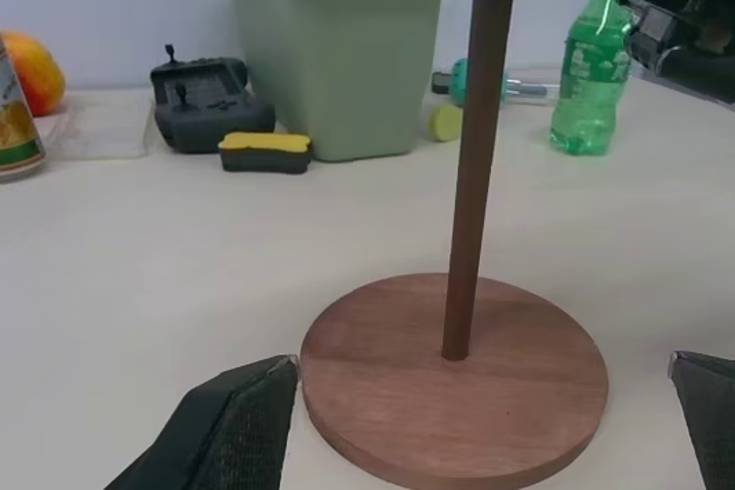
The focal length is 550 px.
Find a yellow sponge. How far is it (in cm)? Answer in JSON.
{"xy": [266, 151], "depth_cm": 43.3}
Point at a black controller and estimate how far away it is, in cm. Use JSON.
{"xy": [207, 100], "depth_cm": 47.6}
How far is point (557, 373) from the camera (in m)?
0.243
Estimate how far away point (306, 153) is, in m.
0.442
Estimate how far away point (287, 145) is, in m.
0.437
